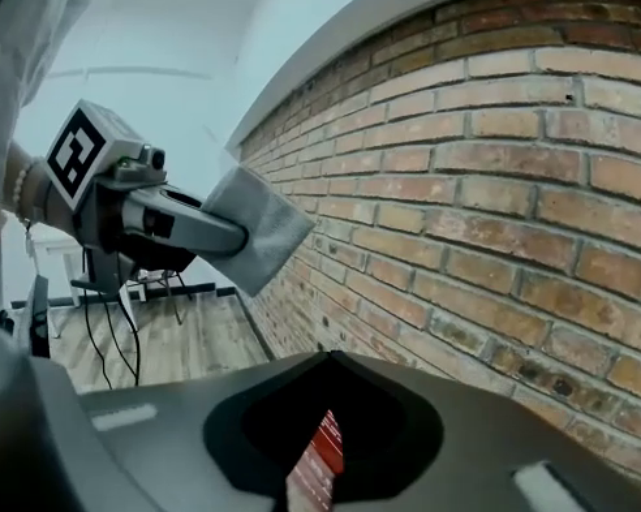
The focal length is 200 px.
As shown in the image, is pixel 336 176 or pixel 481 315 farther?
pixel 336 176

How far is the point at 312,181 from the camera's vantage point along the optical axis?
643 mm

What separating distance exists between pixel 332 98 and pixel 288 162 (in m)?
0.332

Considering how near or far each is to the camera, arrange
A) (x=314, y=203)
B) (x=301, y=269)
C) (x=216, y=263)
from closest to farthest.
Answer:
(x=216, y=263)
(x=314, y=203)
(x=301, y=269)

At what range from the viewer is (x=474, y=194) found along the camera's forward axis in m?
0.251

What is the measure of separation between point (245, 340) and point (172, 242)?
142.4 centimetres

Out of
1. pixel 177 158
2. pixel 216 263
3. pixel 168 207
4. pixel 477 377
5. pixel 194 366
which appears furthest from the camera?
pixel 177 158

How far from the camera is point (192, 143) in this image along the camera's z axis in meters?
1.456

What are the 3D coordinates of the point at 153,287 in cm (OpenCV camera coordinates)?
(-164.8, 29.7, 161.8)

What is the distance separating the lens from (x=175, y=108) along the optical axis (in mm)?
1301

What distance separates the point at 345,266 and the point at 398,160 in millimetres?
290

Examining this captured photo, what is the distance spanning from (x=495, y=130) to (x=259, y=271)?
15.10 inches

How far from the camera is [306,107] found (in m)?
0.656

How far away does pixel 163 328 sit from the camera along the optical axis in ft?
4.186

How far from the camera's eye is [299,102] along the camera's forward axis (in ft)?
2.304

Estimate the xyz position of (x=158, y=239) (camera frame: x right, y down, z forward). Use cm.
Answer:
(-13.2, -1.4, 13.7)

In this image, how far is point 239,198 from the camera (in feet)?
0.554

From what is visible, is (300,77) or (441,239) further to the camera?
(300,77)

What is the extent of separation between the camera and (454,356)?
0.285 metres

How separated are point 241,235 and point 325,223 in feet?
1.425

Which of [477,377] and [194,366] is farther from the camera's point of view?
[194,366]

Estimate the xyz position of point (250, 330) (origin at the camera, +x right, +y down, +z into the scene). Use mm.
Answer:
(-557, 585, 1469)

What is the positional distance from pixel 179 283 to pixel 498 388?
229.2 centimetres
